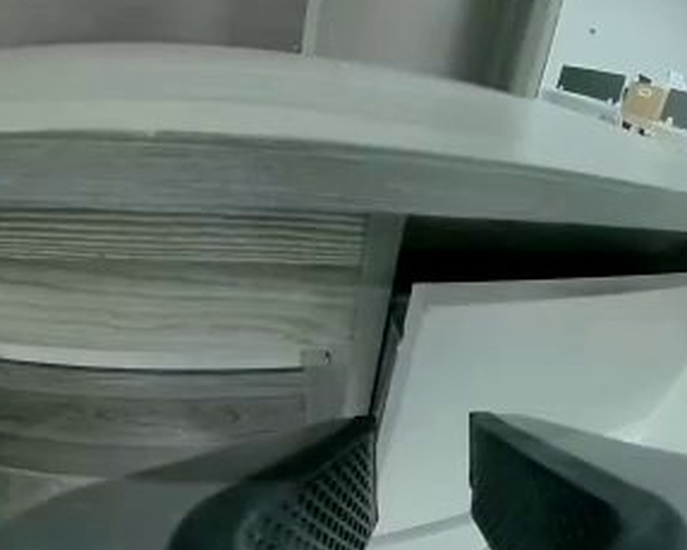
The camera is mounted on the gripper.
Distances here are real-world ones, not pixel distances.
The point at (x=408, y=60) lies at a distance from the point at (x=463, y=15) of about 3.9 inches.
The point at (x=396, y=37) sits 15.8 inches from the camera.
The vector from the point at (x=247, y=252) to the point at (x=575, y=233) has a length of 5.4 inches.
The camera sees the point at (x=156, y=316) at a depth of 4.5 inches.
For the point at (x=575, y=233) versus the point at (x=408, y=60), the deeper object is the point at (x=408, y=60).
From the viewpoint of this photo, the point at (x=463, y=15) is 15.3 inches away.
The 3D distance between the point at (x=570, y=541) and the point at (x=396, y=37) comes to 19.7 inches.
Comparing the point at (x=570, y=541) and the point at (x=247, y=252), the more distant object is the point at (x=247, y=252).
